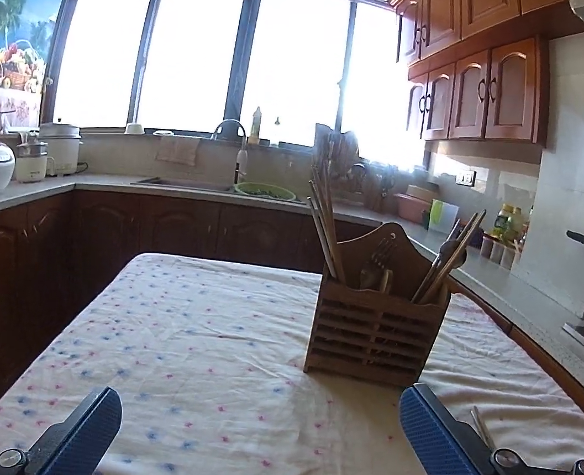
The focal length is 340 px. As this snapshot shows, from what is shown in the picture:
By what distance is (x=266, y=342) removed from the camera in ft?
1.409

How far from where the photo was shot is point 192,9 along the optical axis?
187.7 cm

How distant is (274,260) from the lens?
151.4cm

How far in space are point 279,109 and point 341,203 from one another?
29.83 inches

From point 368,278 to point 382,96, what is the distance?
206.6 centimetres

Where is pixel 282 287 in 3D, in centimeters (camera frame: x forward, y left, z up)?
(63.1, 1.7, -9.3)

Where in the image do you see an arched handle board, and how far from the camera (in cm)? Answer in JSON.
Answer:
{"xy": [376, 320], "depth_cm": 35.9}

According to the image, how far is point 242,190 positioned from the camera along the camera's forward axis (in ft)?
5.379

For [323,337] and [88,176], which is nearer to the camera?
[323,337]

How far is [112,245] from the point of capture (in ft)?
4.645

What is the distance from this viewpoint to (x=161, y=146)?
1.851 m

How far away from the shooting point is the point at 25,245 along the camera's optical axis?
1.005 meters

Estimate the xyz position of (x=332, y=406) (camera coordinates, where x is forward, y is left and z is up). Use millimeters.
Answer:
(326, -46, -175)

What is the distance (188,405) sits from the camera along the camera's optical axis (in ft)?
0.934

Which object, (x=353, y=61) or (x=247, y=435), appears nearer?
(x=247, y=435)

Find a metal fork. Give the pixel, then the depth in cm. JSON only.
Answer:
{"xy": [378, 257], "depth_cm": 40.9}

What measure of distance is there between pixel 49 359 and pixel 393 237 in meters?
0.427

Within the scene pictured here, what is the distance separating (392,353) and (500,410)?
0.186 meters

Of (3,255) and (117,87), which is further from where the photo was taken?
(117,87)
